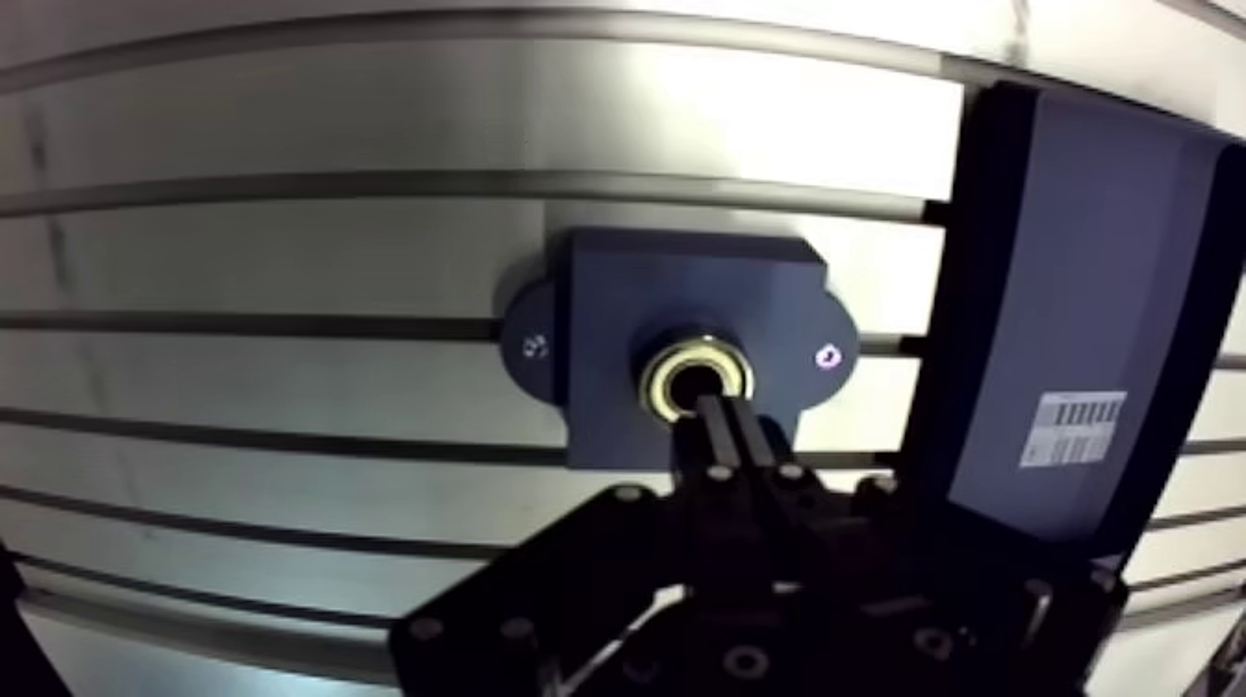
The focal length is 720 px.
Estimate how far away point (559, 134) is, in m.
0.20
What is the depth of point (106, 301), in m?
0.23
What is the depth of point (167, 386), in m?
0.24
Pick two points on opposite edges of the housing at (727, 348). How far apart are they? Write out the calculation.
Actual span ≈ 11.8 cm
Opposite edges: (499, 348), (859, 348)
Apparent span = 859 - 499 = 360 px
